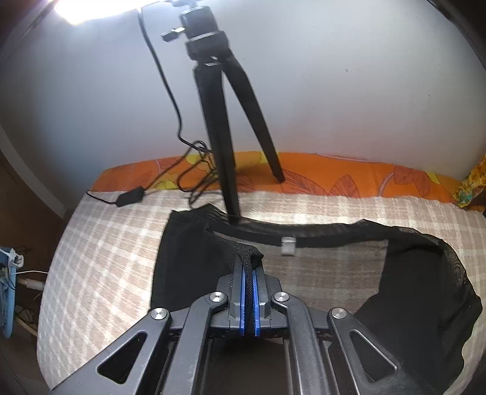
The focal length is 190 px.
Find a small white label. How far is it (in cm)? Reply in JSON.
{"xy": [289, 245], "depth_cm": 17.4}
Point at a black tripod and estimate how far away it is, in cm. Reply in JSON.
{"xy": [225, 121], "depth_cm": 11.2}
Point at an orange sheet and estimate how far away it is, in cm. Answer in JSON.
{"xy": [334, 173], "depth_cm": 21.8}
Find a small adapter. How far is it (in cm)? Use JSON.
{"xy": [131, 196], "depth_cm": 27.3}
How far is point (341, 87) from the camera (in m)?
0.14
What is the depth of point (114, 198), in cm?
29.0
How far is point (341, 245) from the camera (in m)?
0.16
